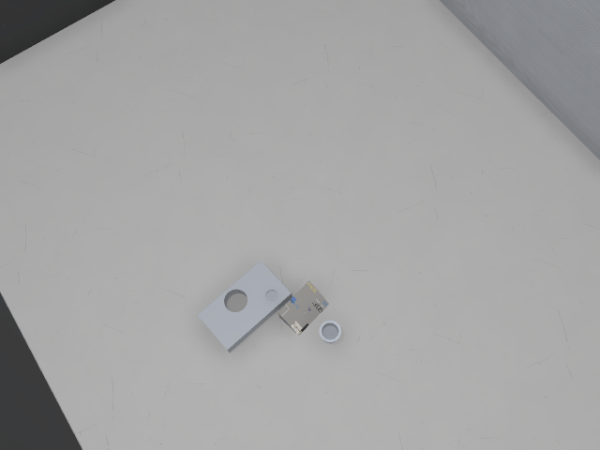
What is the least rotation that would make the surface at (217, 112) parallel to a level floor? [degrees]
0
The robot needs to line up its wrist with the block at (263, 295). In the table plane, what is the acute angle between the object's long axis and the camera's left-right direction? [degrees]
42
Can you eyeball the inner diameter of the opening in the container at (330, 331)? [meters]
0.03
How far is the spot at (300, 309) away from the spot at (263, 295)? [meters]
0.07
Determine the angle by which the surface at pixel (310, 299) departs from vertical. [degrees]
52
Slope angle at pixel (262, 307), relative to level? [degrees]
0
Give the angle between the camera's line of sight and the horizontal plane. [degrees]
68
